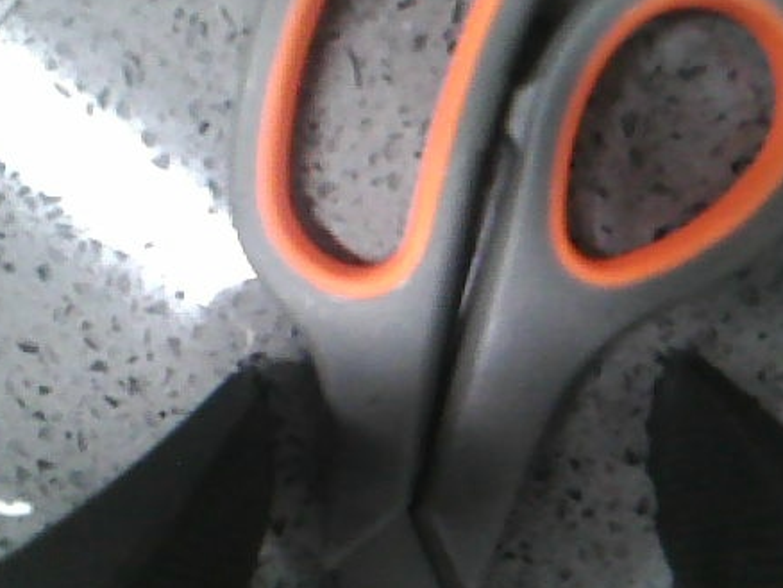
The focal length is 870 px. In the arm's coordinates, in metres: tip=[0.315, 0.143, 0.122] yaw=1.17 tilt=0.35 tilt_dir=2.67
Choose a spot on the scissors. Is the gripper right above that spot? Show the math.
Scissors: pixel (444, 386)
Going straight down, the gripper lands at: (472, 426)
Offset right in the picture ≈ -0.003 m
Offset up in the picture ≈ 0.005 m
Picture right, in the arm's axes = (cos(yaw), sin(yaw)) = (cos(1.17), sin(1.17)) = (0.390, 0.921)
Picture up, in the arm's axes = (-sin(yaw), cos(yaw)) = (-0.921, 0.390)
Move = offset right * picture right + offset up * picture up = -0.003 * (0.390, 0.921) + 0.005 * (-0.921, 0.390) = (-0.006, -0.001) m
New position = tip + move = (0.315, 0.143) + (-0.006, -0.001) = (0.309, 0.142) m
Distance to move = sqrt((-0.006)^2 + (-0.001)^2) = 0.006 m
Lined up (within 0.02 m)? 0.006 < 0.02, so yes
